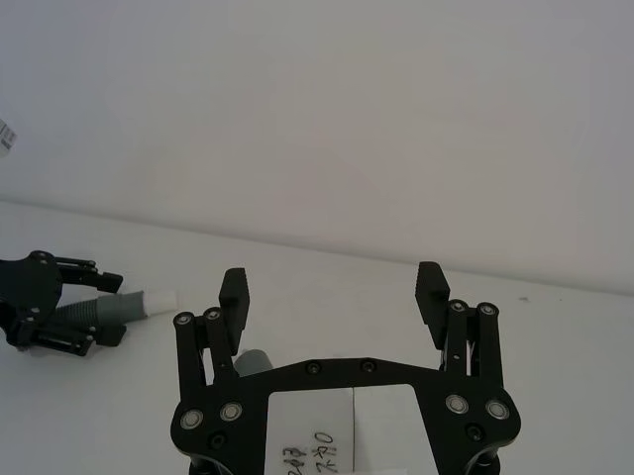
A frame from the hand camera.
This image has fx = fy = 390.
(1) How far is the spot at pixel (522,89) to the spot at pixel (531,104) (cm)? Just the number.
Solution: 1.5
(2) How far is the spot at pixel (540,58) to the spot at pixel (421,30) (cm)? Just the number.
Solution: 9.7
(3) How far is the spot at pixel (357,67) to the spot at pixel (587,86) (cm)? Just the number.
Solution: 18.8
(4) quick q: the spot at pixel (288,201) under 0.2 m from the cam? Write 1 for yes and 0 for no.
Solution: 0
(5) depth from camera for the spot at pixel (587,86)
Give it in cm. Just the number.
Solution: 31.1
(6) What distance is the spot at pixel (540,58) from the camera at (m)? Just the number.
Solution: 0.307
